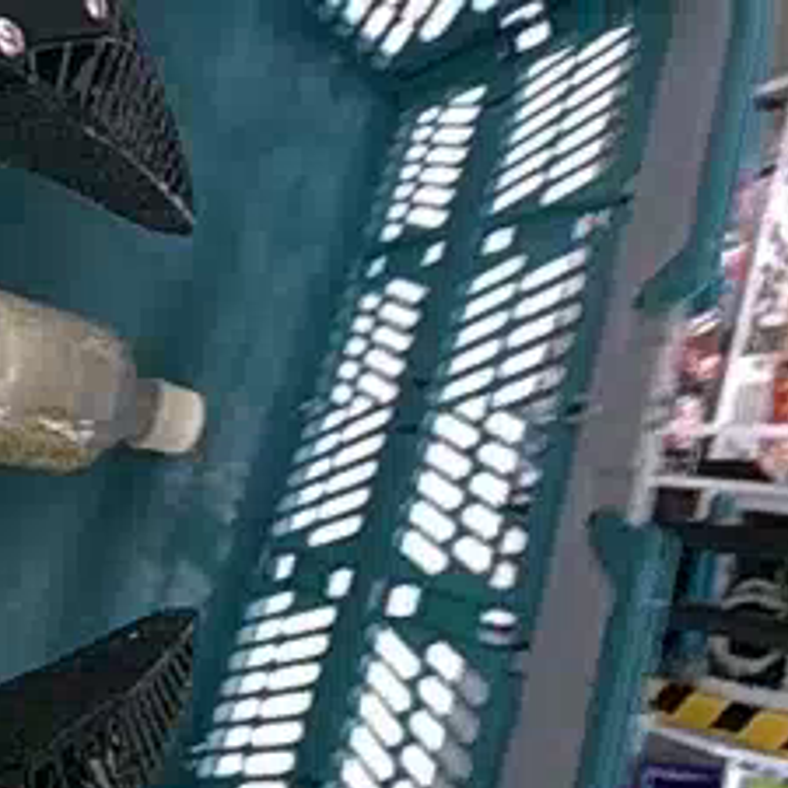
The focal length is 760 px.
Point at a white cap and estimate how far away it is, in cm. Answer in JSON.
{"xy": [173, 432], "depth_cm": 35.4}
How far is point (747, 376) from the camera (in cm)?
123.3
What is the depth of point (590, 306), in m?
0.30
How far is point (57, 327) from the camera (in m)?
0.30
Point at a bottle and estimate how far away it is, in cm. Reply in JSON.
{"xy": [26, 383], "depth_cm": 28.0}
